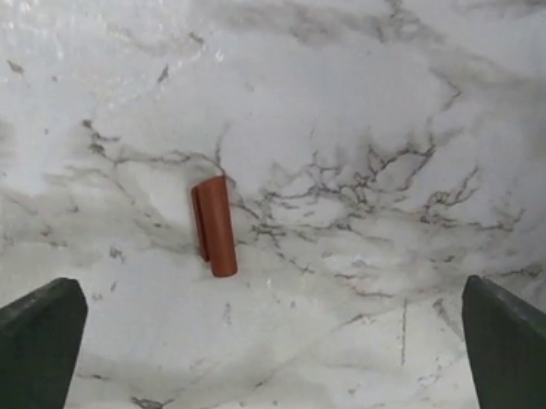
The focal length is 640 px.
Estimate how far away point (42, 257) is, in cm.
25.6
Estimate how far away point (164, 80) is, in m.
0.254
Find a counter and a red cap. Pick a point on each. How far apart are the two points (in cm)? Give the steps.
Counter: at (379, 42), depth: about 27.0 cm
Red cap: at (214, 226), depth: about 26.1 cm
Gap in the image plane: about 10.3 cm
Depth gap = 27.0 - 26.1 = 0.9 cm
Straight-line distance = sqrt(gap in the image plane^2 + depth gap^2) = sqrt(10.3^2 + 0.9^2) = 10.3 cm
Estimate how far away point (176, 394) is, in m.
0.278
